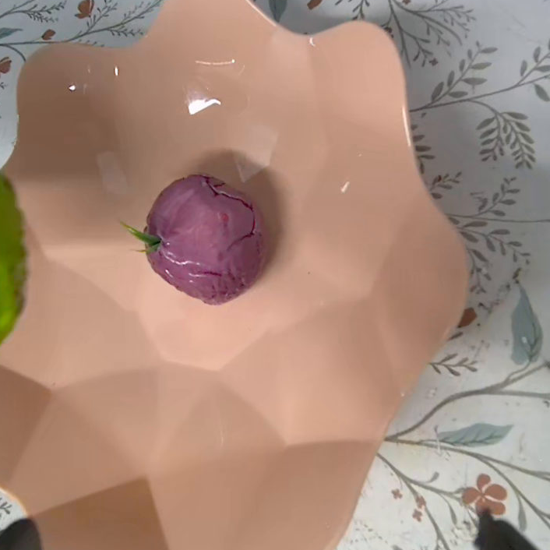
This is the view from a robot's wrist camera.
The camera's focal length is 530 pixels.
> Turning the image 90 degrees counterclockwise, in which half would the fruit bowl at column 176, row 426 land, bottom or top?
Bottom.
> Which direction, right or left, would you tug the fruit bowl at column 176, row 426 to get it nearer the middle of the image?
Right.
